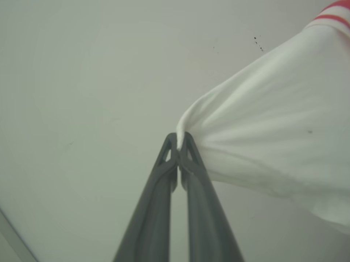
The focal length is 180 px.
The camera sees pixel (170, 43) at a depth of sixteen inches.
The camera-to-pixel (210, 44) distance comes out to sixteen inches.
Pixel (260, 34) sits fifteen inches from the camera.
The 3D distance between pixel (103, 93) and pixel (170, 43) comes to eight inches.
